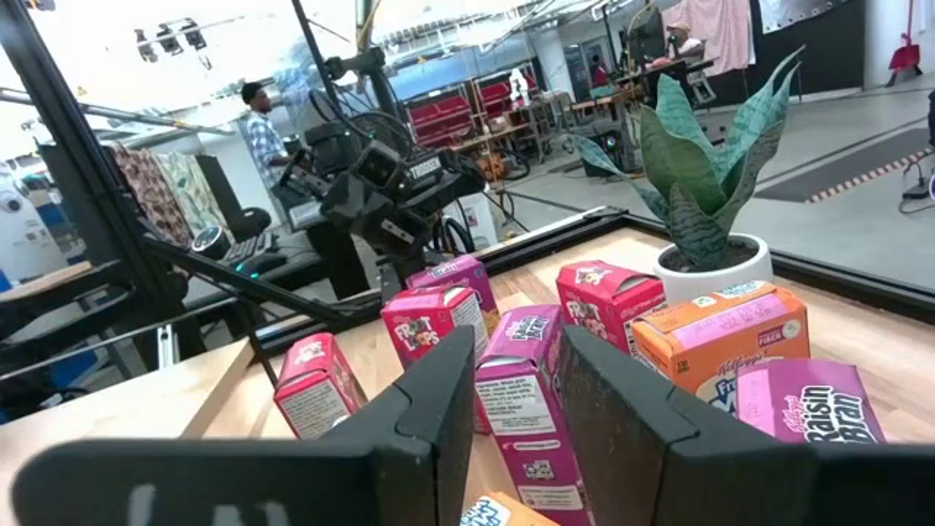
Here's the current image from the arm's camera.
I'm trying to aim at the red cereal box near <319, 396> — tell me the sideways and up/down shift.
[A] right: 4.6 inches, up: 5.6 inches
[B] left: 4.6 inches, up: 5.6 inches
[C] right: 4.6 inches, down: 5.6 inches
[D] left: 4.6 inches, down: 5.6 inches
D

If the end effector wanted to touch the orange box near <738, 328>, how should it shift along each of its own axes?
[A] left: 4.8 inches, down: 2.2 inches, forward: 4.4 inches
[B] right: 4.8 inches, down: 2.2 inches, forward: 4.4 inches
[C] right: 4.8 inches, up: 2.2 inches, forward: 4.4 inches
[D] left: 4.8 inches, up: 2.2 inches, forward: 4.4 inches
B

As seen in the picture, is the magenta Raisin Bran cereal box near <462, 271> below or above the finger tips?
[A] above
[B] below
A

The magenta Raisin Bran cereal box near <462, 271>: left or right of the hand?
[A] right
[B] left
B

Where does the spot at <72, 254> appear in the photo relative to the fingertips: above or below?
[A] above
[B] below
A

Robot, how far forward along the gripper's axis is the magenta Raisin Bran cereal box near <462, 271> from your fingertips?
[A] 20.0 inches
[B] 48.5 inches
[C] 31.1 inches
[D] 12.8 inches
D

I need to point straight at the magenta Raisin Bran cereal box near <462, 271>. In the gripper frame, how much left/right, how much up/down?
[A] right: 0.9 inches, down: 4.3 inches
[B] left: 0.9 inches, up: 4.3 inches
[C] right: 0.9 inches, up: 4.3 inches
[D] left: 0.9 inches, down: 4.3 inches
D

